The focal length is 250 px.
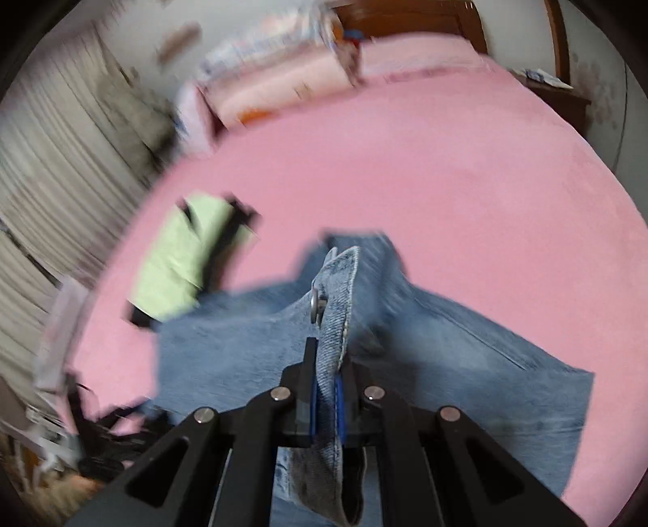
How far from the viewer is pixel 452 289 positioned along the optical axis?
253mm

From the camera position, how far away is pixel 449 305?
237 mm

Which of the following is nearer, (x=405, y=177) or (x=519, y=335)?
(x=519, y=335)

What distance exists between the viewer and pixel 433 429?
6.1 centimetres

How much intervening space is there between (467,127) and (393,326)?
0.491m

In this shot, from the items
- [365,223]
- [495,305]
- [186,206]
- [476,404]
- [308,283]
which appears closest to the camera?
[476,404]

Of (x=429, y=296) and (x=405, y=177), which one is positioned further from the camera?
(x=405, y=177)

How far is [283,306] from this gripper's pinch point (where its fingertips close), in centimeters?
18.1

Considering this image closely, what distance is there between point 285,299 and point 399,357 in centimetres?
15.5

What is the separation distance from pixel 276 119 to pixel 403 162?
0.717m

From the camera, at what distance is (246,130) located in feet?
3.044

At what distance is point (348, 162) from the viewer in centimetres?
46.7

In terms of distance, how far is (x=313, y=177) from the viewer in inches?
18.88

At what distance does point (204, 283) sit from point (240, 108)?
2.957 ft

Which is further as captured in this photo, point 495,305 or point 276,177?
point 276,177

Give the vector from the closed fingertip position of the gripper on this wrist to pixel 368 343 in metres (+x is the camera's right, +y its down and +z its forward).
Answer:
(0.042, 0.030, 0.114)

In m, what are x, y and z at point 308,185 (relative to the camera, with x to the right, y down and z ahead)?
(-0.033, -0.183, 0.467)

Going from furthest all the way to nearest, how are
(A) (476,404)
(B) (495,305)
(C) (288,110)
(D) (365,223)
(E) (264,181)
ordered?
1. (C) (288,110)
2. (E) (264,181)
3. (D) (365,223)
4. (B) (495,305)
5. (A) (476,404)

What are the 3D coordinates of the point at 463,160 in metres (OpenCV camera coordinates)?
(0.247, -0.212, 0.361)

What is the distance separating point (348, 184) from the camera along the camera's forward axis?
1.388ft

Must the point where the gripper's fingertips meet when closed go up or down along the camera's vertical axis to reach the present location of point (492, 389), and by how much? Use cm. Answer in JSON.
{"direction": "down", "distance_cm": 6.8}

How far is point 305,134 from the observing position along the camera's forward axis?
2.106 feet

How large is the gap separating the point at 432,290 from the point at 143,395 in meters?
0.484

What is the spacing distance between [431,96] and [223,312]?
31.71 inches

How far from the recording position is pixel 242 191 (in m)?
0.563

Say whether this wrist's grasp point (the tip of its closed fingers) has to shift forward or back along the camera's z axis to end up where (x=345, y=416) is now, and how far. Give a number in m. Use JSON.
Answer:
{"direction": "back", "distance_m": 0.061}

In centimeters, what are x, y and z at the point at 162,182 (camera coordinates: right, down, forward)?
(-88.7, -52.3, 106.5)
